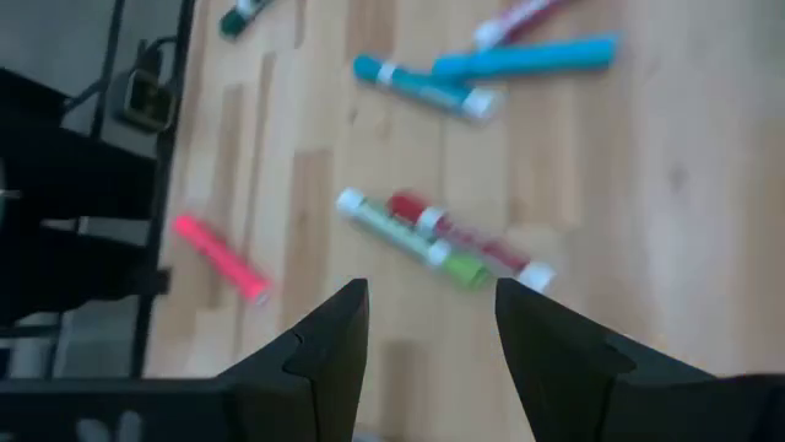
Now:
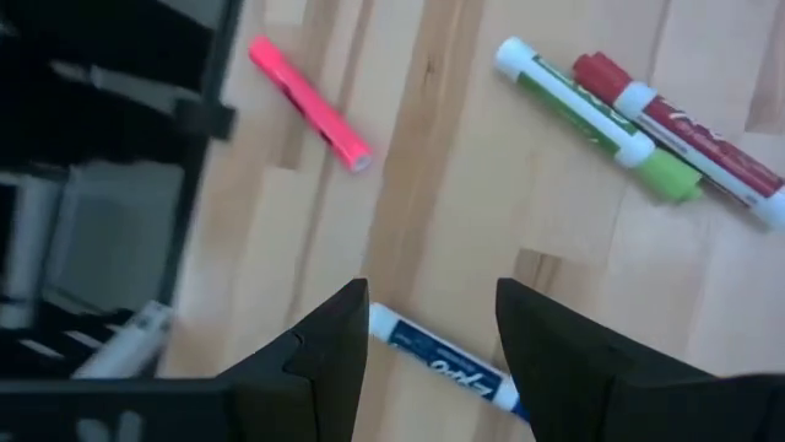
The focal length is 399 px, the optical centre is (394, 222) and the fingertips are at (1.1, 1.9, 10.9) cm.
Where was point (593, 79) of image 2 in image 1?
[401, 209]
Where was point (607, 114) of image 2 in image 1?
[413, 234]
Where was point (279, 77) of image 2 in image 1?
[197, 241]
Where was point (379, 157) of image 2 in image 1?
[277, 291]
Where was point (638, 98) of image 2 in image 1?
[431, 218]
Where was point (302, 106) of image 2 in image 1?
[216, 260]
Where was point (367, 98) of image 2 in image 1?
[262, 248]
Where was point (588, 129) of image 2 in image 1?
[404, 246]
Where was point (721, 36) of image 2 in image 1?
[480, 166]
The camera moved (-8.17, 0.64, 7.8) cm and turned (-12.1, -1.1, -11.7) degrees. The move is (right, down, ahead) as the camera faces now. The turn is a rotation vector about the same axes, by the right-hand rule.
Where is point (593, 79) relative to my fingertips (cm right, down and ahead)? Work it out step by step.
In image 1: (401, 209)
Lens distortion: small
Without the rotation = (401, 209) rotated by (12.1, 1.1, 11.7) degrees = (420, 126)
Shift in x = 420 - 593 = -173 px
Pixels from centre = 420 - 394 = 26 px
Depth = (focal length * move right - pixels from centre * move ahead) / shift = (399 * (-8.17) - 26 * 7.8) / (-173) = (-3259.83 - 202.8) / (-173) = -3462.63 / (-173) = 20.0 cm
Right of the camera = (x - centre x) * depth / focal length = (593 - 394) * 20.0 / 399 = 10.0 cm
Down from the camera = (y - centre y) * depth / focal length = (79 - 222) * 20.0 / 399 = -7.2 cm
From the fingertips = (right, down, depth) - fingertips = (10.0, -7.2, 20.0) - (1.1, 1.9, 10.9) = (8.9, -9.1, 9.1) cm
Is that point where the fingertips would close? no
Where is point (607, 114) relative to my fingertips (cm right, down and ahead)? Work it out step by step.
In image 1: (413, 234)
Lens distortion: small
Without the rotation = (413, 234) rotated by (12.1, 1.1, 11.7) degrees = (427, 154)
Shift in x = 427 - 607 = -180 px
Pixels from centre = 427 - 394 = 33 px
Depth = (focal length * move right - pixels from centre * move ahead) / shift = (399 * (-8.17) - 33 * 7.8) / (-180) = (-3259.83 - 257.4) / (-180) = -3517.23 / (-180) = 19.5 cm
Right of the camera = (x - centre x) * depth / focal length = (607 - 394) * 19.5 / 399 = 10.4 cm
Down from the camera = (y - centre y) * depth / focal length = (114 - 222) * 19.5 / 399 = -5.3 cm
From the fingertips = (right, down, depth) - fingertips = (10.4, -5.3, 19.5) - (1.1, 1.9, 10.9) = (9.3, -7.2, 8.6) cm
Is that point where the fingertips would close? no
